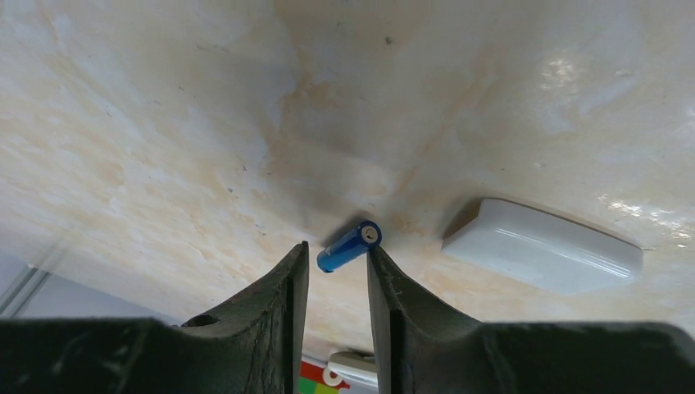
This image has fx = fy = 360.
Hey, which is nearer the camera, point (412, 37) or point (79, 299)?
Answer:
Point (412, 37)
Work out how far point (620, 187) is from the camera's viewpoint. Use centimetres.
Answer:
About 8.3cm
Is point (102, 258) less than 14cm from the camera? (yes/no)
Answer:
No
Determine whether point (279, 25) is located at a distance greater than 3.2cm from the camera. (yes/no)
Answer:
Yes
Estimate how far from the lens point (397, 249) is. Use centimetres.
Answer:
About 14.5cm
